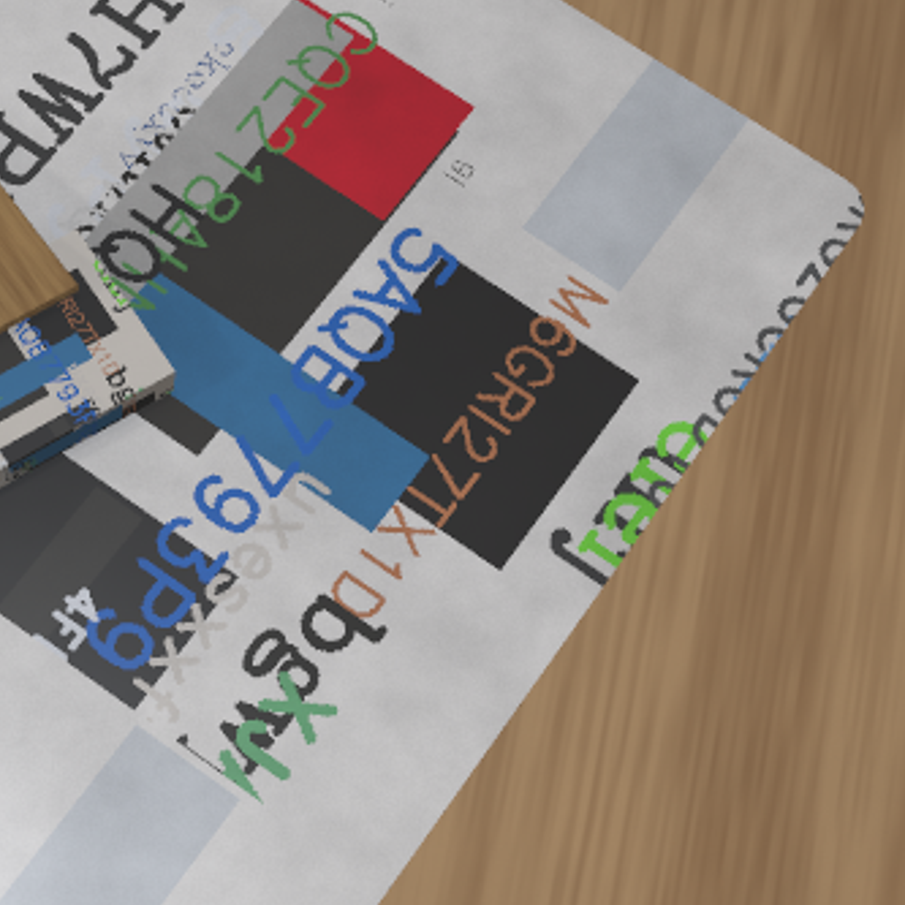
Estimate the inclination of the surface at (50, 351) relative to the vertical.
90 deg.
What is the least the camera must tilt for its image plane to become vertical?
66 deg.
